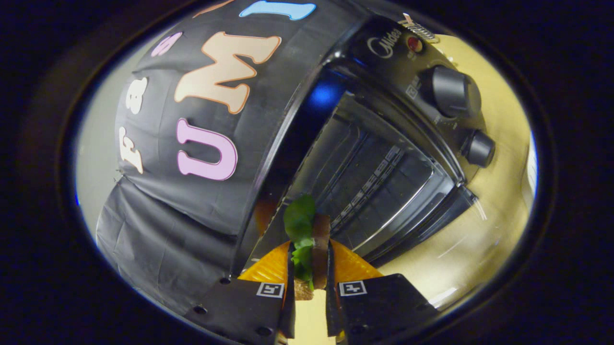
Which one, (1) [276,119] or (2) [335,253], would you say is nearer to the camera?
(2) [335,253]

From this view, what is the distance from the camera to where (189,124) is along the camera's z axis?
1.421 feet

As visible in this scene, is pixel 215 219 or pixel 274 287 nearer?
pixel 274 287

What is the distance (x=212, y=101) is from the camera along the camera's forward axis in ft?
1.311

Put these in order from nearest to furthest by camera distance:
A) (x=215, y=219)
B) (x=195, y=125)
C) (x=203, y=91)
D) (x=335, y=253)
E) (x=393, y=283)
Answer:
(x=393, y=283)
(x=335, y=253)
(x=203, y=91)
(x=195, y=125)
(x=215, y=219)

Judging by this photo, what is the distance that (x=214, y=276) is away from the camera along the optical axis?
447 mm

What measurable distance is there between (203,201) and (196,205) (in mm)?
57

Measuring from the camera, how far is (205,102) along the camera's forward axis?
0.395 metres

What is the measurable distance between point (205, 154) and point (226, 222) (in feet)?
1.365

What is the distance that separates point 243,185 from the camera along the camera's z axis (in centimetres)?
65.6

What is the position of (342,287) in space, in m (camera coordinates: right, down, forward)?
(0.017, 0.067, 0.064)

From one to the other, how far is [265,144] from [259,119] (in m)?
0.115

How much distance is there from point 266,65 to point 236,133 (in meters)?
0.299

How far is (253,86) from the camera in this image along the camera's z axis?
15.85 inches

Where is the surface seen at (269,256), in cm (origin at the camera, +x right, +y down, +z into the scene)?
(-3.1, 6.7, 10.2)

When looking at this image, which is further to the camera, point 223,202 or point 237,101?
point 223,202

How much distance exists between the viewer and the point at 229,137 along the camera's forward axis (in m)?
0.514

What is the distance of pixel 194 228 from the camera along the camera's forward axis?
0.615 m

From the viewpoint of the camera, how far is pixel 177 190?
0.599 m

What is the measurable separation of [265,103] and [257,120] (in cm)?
7.5

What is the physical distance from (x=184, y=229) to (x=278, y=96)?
0.831 m

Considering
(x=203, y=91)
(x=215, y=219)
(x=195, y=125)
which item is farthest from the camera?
(x=215, y=219)

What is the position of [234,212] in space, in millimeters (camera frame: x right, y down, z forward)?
(-380, 194, 708)
